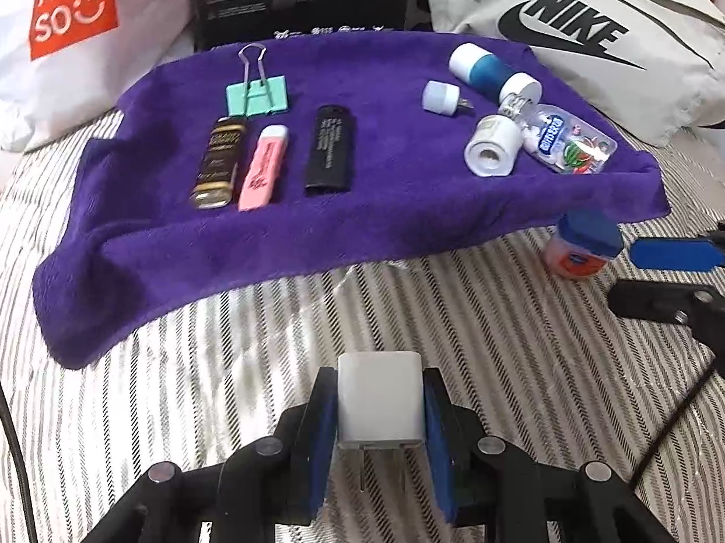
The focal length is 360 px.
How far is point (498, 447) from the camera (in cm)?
7.6
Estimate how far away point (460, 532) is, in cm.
10.6
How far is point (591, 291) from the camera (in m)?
0.17
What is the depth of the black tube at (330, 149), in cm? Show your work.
Real span: about 2.4 cm
Edge pixels: (310, 149), (353, 151)
Span in the image = sqrt((353 - 310)^2 + (151 - 149)^2) = 43 px
Distance from the camera = focal length * real span / span in the image = 360 * 2.4 / 43 = 20.1 cm
